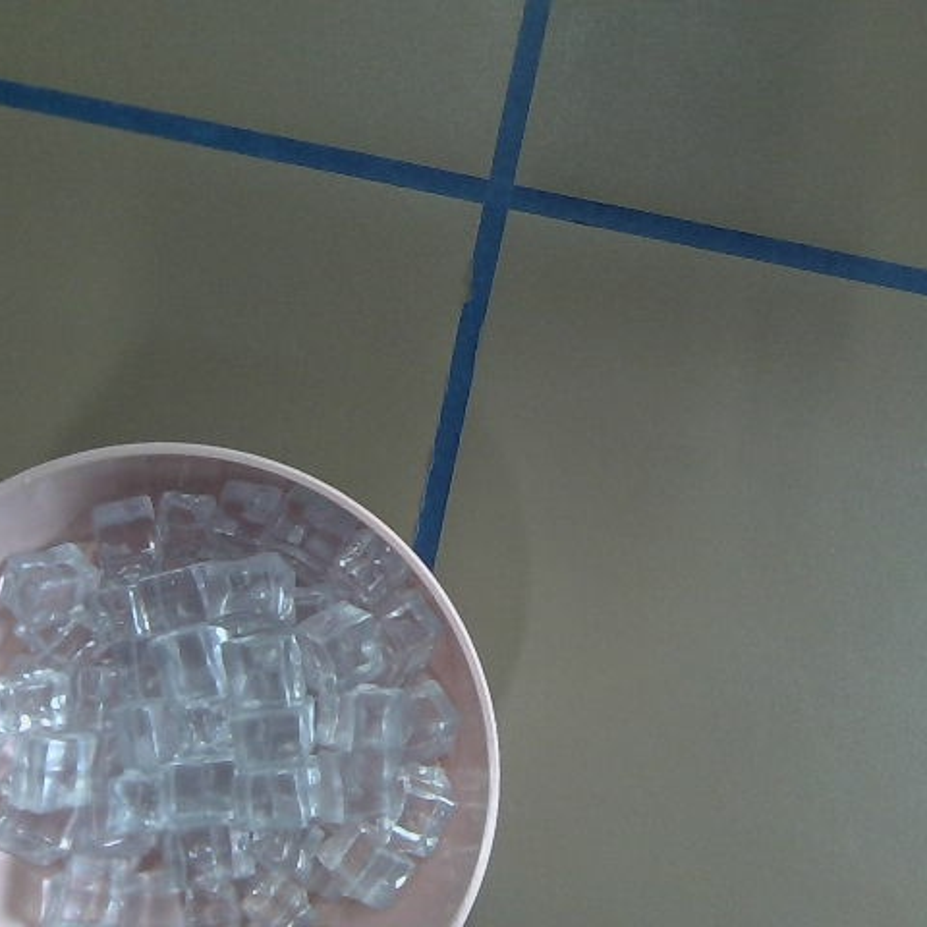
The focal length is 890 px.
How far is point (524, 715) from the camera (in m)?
0.371
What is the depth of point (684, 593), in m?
0.370
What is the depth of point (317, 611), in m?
0.309
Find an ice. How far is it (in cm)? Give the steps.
Pixel: (124, 522)
Endpoints: (121, 500), (129, 579)
Apparent size = sqrt((129 - 121)^2 + (579 - 500)^2) = 79 px
True size: about 2.8 cm
Depth = focal length * true size / apparent size = 890 * 2.8 / 79 = 31.5 cm
